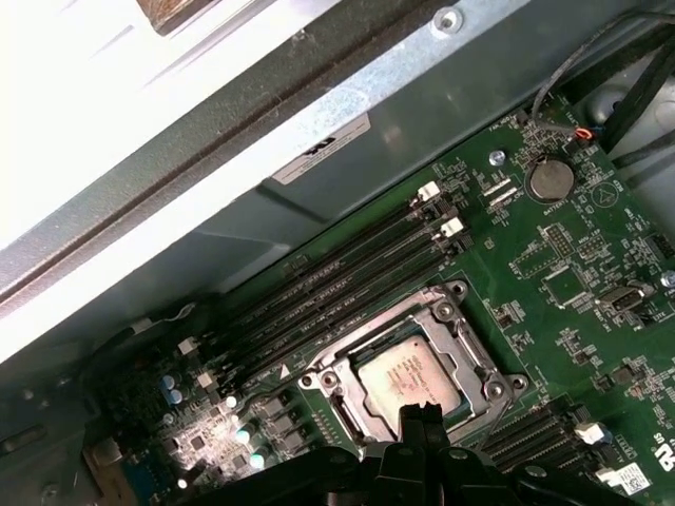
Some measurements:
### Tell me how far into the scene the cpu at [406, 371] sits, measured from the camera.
About 8.2in

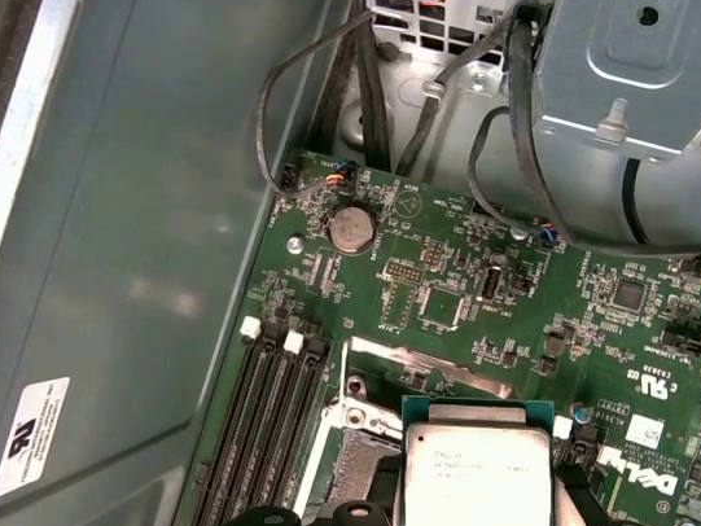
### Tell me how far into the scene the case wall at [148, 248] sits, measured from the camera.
About 6.3in

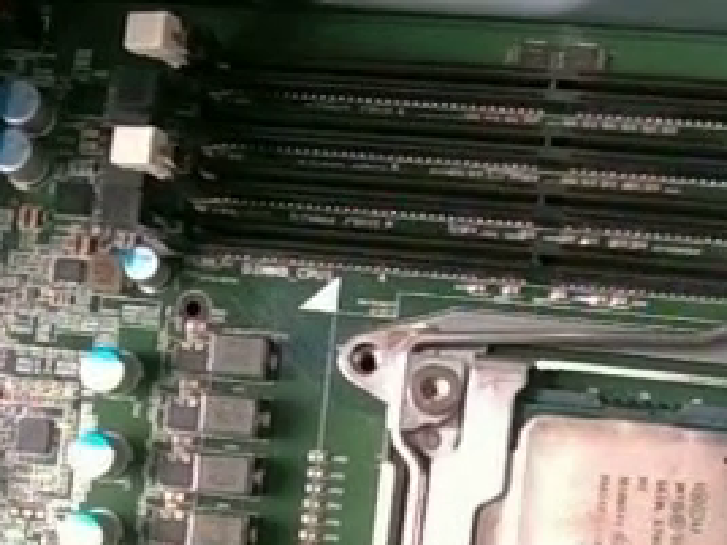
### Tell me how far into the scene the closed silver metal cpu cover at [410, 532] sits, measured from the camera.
About 6.9in

